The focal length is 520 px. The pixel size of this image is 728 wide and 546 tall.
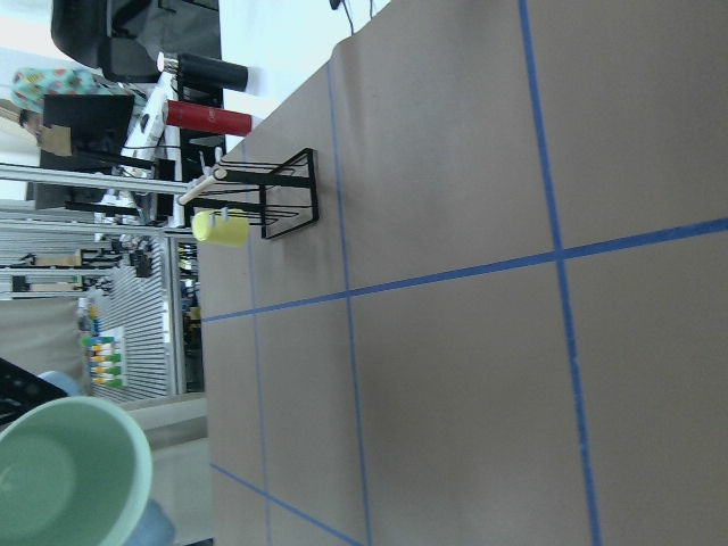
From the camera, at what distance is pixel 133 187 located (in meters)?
1.457

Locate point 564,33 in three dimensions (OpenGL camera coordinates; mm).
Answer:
(197, 233, -514)

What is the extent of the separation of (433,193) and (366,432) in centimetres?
38.6

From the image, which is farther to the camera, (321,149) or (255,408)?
(255,408)

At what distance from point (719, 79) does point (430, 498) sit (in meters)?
0.563

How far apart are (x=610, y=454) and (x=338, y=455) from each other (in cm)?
50.7

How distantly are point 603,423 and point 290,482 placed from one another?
28.51 inches

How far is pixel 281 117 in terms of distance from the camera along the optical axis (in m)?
1.052

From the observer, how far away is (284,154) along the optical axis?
103.9 centimetres

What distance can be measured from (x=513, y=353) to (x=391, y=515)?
13.70 inches

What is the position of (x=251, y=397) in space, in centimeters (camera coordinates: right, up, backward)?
(-25.8, -29.1, -120.8)

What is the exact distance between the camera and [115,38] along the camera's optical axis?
7.364 ft

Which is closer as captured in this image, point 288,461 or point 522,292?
point 522,292

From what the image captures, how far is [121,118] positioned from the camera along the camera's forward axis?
7.094ft

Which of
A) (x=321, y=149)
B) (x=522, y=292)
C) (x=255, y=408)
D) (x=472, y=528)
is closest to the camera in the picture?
(x=522, y=292)

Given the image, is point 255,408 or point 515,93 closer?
point 515,93

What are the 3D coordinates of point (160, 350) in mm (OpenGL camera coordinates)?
(-821, -323, -2119)

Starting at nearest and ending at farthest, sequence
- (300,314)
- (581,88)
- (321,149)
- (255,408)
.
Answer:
(581,88), (321,149), (300,314), (255,408)

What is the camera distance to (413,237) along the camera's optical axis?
71.2cm

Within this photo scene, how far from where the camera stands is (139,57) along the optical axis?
2.324 meters

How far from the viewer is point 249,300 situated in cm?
120.6

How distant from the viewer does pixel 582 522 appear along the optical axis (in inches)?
19.73

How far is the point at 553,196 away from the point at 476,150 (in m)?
0.125
